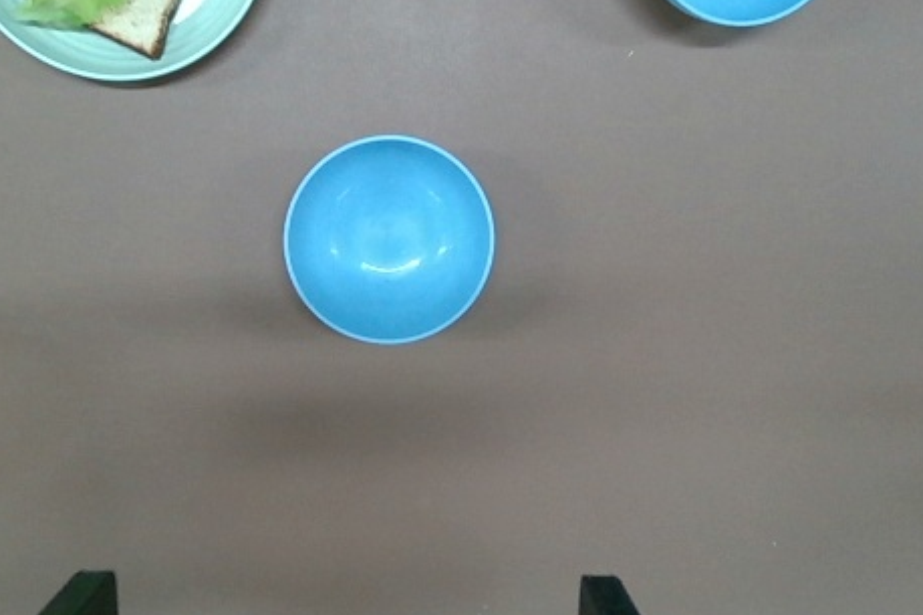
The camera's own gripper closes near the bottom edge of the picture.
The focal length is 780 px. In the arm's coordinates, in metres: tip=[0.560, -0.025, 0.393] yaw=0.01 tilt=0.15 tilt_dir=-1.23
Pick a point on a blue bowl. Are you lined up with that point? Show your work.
Blue bowl: pixel (387, 236)
Where the gripper would land: (359, 262)
Error right in the picture: about 0.020 m
Error up in the picture: about 0.017 m
Picture right, in the arm's axes = (cos(yaw), sin(yaw)) = (cos(0.01), sin(0.01)) = (1.000, 0.010)
Picture up, in the arm's axes = (-sin(yaw), cos(yaw)) = (-0.010, 1.000)
Move = error right * picture right + error up * picture up = 0.020 * (1.000, 0.010) + 0.017 * (-0.010, 1.000) = (0.020, 0.017) m
Goal = tip + move = (0.560, -0.025) + (0.020, 0.017) = (0.580, -0.008) m
Length of the move = sqrt(0.020^2 + 0.017^2) = 0.026 m
Lined up (within 0.02 m)? 0.026 >= 0.02, so no
